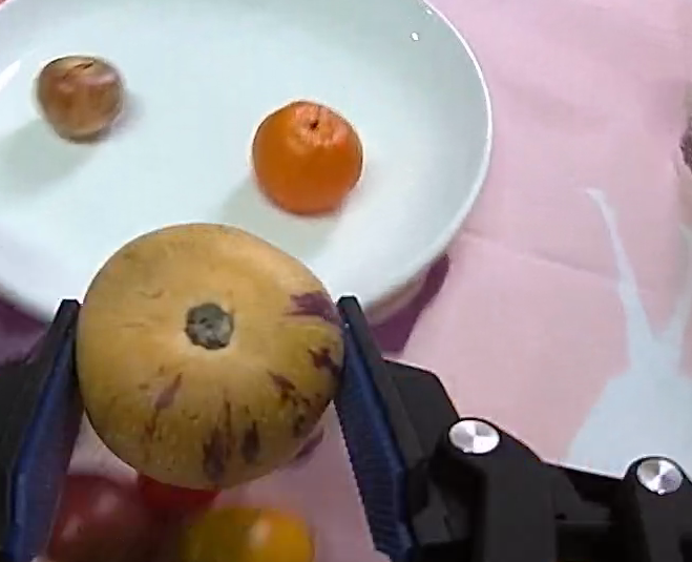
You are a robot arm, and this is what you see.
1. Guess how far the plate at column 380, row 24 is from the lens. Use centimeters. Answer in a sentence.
The distance from the camera to the plate at column 380, row 24 is 31.6 cm.
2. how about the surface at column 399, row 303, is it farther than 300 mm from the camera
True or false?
false
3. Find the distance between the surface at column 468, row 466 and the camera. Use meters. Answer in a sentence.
Seen from the camera, the surface at column 468, row 466 lies at a depth of 0.079 m.
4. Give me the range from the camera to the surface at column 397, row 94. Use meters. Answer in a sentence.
In this image, the depth of the surface at column 397, row 94 is roughly 0.303 m.
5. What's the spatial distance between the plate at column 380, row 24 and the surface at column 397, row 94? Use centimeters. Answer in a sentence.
Taking depth into account, the plate at column 380, row 24 and the surface at column 397, row 94 are 4.4 cm apart.
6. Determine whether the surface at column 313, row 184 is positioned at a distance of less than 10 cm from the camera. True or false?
false
